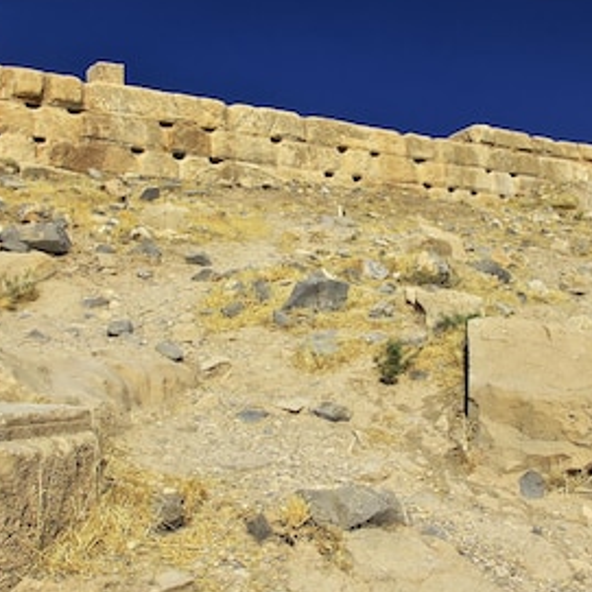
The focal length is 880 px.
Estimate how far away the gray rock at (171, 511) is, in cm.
347.6
